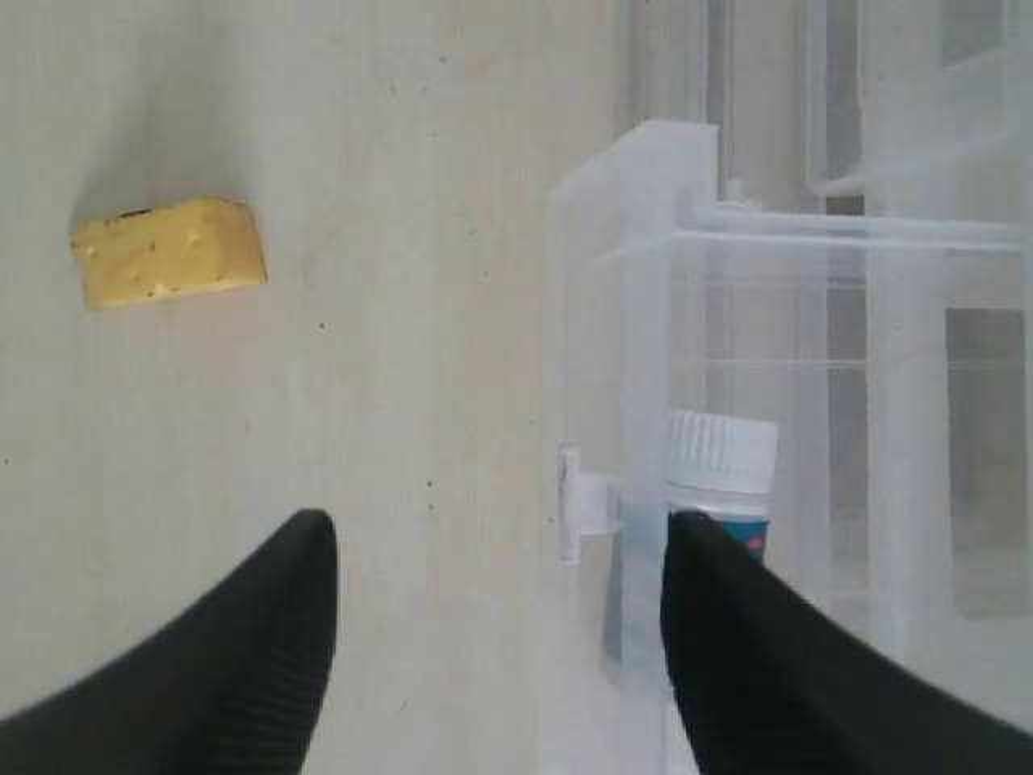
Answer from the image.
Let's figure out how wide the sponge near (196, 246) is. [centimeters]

3.3 cm

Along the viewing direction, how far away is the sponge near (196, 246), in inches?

12.0 in

